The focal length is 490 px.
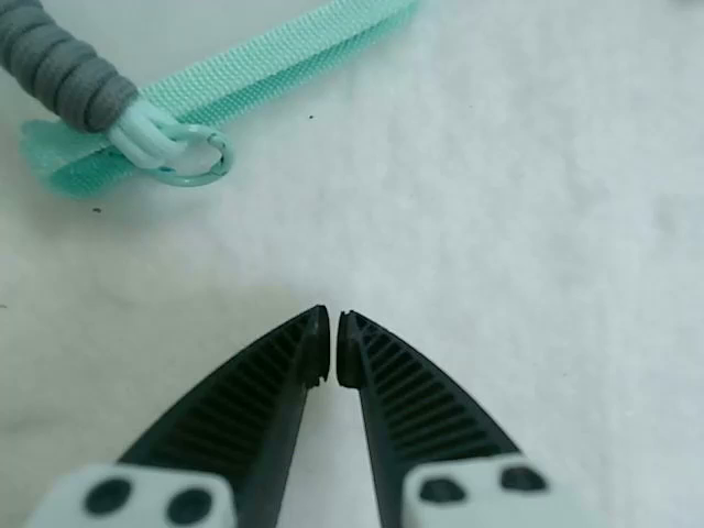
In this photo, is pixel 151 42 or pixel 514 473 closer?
pixel 514 473

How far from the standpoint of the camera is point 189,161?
15.2cm

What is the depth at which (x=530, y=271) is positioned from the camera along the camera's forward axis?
0.157 m

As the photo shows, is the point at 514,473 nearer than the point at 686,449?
Yes

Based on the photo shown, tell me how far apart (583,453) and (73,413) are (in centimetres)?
14.9

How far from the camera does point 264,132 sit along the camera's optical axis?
15.5 centimetres

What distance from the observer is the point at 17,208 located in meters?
0.146

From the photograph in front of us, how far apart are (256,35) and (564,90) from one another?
102mm

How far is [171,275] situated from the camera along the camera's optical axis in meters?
0.147

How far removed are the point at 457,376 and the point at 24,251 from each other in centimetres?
13.2

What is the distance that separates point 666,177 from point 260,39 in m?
0.137

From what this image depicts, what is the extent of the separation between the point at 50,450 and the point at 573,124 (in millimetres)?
186

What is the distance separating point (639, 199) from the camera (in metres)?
0.163

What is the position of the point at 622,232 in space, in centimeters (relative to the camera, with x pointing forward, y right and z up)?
(16.1, 8.3, 1.0)

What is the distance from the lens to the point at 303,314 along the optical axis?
129mm

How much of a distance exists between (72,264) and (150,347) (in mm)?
33

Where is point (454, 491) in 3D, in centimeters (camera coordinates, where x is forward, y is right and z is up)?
(7.6, 1.4, -3.5)

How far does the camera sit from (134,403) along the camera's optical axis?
0.142 meters

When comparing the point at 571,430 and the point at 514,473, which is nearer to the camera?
the point at 514,473

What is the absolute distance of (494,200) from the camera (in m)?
0.158

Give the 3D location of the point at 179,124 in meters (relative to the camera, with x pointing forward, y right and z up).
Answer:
(0.126, -0.047, 0.035)
